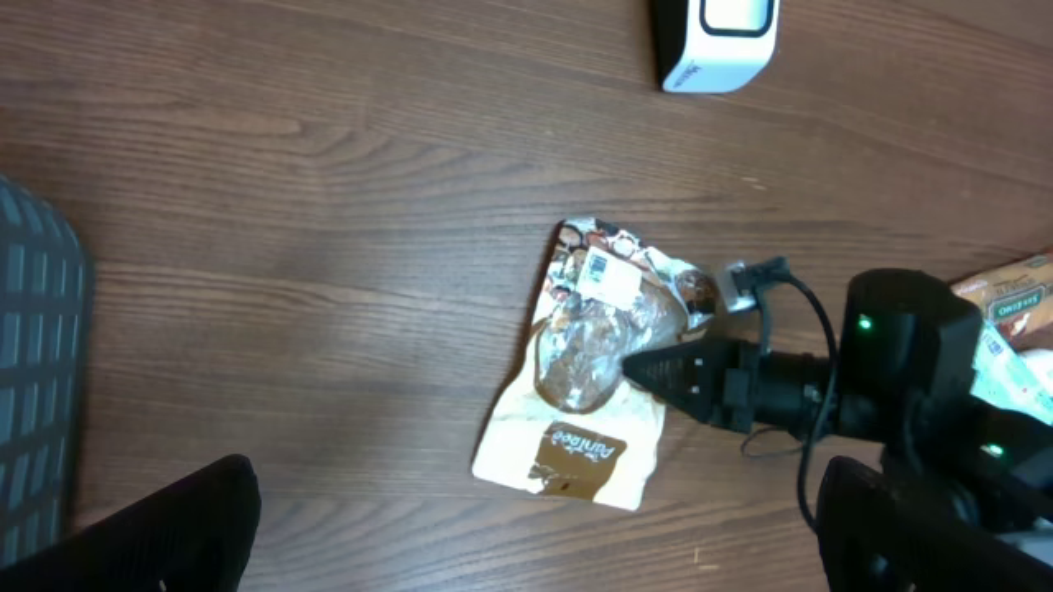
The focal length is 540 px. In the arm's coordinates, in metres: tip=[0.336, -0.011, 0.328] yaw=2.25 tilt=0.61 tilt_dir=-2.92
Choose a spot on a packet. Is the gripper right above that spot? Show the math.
Packet: pixel (568, 444)
Going straight down, the gripper lands at: (401, 372)
Offset right in the image ≈ 0.140 m
Offset up in the image ≈ -0.061 m
Image right, in the arm's axes = (cos(yaw), sin(yaw)) = (cos(2.25), sin(2.25)) = (-0.628, 0.778)
Image up, in the arm's axes = (-sin(yaw), cos(yaw)) = (-0.778, -0.628)
Move = offset right * image right + offset up * image up = 0.140 * (-0.628, 0.778) + (-0.061) * (-0.778, -0.628) = (-0.040, 0.147) m
Target = tip + move = (0.336, -0.011) + (-0.040, 0.147) = (0.296, 0.136) m
Distance to move = sqrt((-0.040)^2 + 0.147^2) = 0.152 m
Lined up (within 0.02 m)? 0.152 >= 0.02, so no
